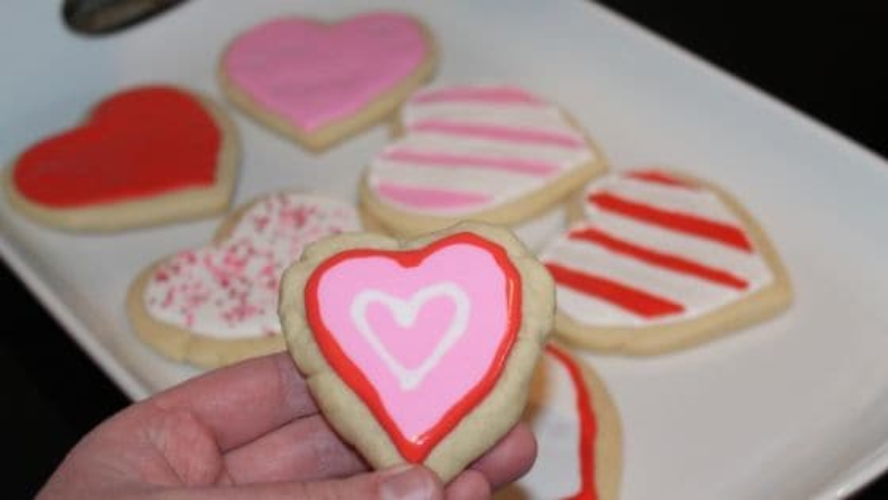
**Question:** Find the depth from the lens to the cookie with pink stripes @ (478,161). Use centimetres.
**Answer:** 61.5

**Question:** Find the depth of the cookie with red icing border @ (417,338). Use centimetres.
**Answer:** 45.7

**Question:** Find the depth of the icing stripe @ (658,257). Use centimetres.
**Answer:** 57.9

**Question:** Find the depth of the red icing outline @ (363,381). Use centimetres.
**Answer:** 45.4

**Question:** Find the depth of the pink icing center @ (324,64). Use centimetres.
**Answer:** 65.0

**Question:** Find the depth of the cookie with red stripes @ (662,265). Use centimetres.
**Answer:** 57.7

